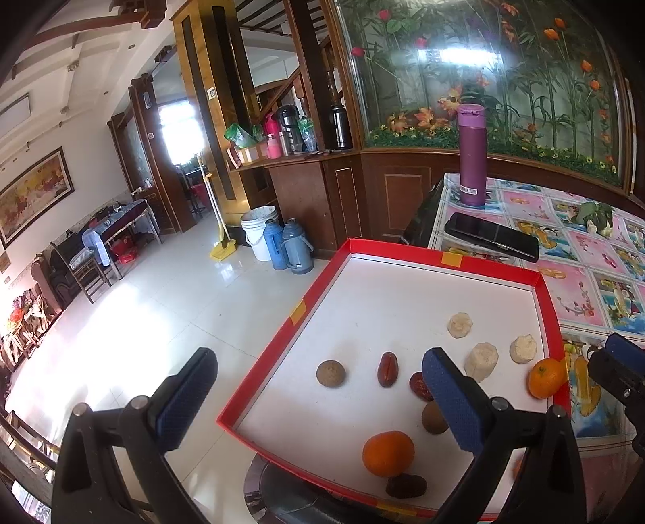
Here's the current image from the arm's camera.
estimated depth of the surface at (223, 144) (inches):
65.3
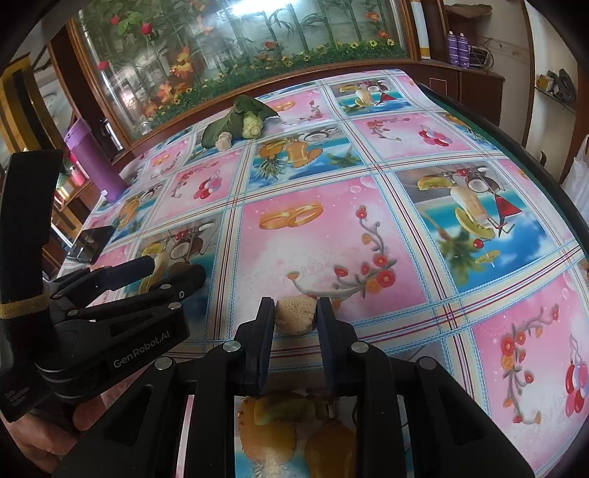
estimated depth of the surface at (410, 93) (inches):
12.1
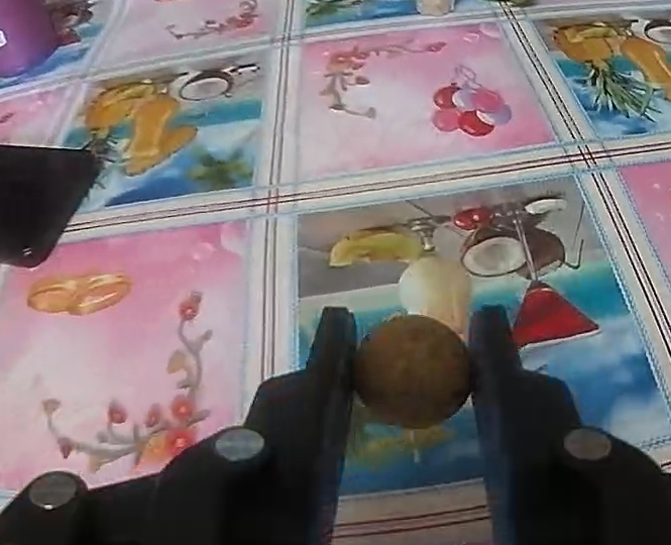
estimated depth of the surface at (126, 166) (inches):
12.4
